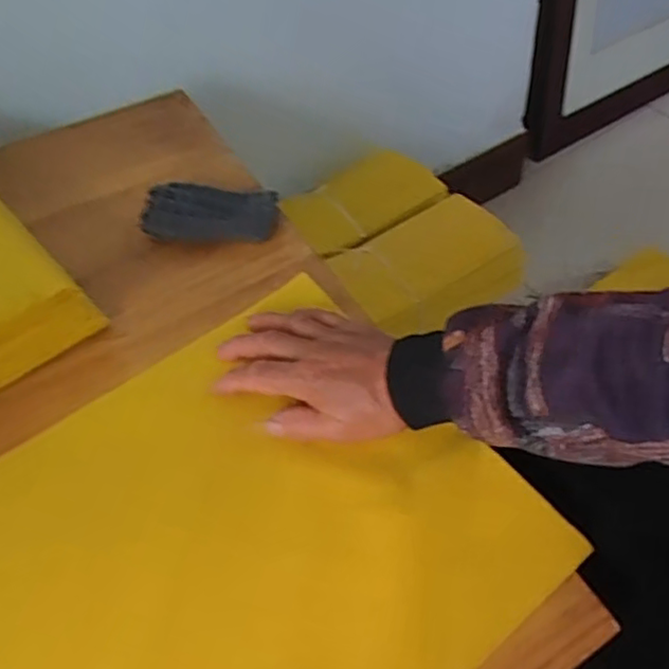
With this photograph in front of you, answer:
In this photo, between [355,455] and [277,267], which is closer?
[355,455]

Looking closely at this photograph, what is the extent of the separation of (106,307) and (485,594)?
1.141 feet

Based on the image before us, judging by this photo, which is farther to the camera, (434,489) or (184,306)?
(184,306)

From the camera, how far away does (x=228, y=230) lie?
57.7cm

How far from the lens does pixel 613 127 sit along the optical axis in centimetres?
138.0

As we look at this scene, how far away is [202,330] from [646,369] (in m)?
0.338

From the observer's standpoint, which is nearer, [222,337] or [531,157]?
[222,337]

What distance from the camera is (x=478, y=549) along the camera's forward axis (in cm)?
39.5

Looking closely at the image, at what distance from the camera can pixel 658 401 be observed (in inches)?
12.73

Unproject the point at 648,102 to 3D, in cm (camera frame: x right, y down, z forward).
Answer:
(69.4, -51.3, 141.4)

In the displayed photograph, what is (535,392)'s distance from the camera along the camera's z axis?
371mm

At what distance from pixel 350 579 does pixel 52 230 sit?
0.403m

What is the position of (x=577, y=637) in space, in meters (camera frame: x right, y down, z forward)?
(0.135, 0.168, 0.358)

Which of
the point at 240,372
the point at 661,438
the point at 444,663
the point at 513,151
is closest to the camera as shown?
the point at 661,438

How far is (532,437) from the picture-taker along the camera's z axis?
38.5cm

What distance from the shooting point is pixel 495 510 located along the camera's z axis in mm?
402

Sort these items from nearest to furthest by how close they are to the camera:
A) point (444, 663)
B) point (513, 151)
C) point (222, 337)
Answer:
point (444, 663) → point (222, 337) → point (513, 151)

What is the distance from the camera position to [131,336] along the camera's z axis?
21.13 inches

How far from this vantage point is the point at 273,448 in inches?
17.37

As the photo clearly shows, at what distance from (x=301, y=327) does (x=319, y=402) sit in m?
0.069

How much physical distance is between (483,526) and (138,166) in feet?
1.547

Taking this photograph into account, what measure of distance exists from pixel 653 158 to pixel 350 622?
139.3 cm

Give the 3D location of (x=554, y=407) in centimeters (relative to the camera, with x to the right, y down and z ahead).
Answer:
(12.5, 4.1, 36.8)
